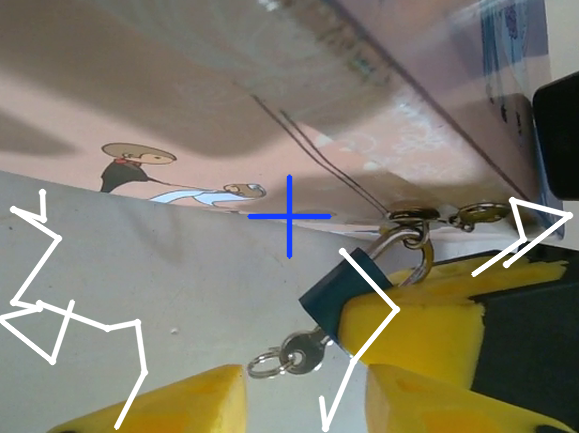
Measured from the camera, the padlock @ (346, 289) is 125 mm away.
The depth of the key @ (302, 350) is 128 mm.
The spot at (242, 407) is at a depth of 92 mm.
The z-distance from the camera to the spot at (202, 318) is 132 mm.
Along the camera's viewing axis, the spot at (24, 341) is 92 mm out.
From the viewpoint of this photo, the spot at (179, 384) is 80 mm away.
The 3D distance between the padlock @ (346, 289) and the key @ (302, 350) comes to 24 mm.
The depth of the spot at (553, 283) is 104 mm.
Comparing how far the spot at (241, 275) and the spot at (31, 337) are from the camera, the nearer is the spot at (31, 337).
